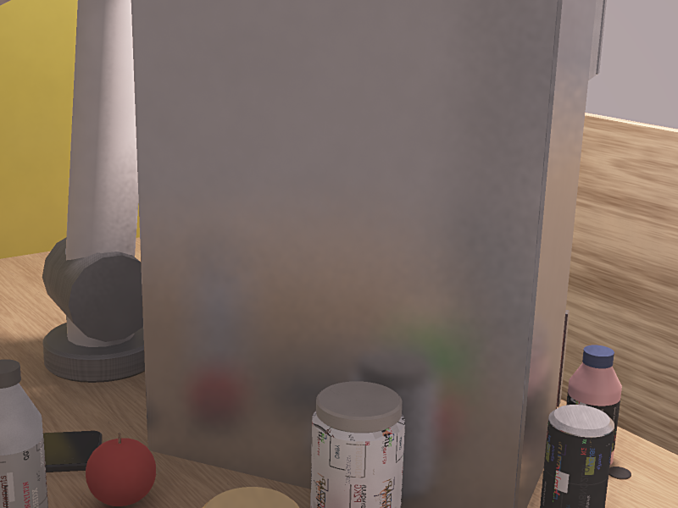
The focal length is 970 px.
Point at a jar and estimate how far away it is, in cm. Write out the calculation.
Location: (357, 447)
Edges: (312, 444), (404, 445)
Size in pixels = √((404 - 312)² + (445 - 444)²) = 92 px
True size ≈ 7.8 cm
Depth = focal length · true size / size in pixels = 970 · 7.8 / 92 = 82.2 cm
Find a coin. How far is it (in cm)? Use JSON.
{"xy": [619, 472], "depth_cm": 97.7}
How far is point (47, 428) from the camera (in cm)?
104.2
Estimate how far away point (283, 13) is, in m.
0.82
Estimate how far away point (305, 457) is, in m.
0.93
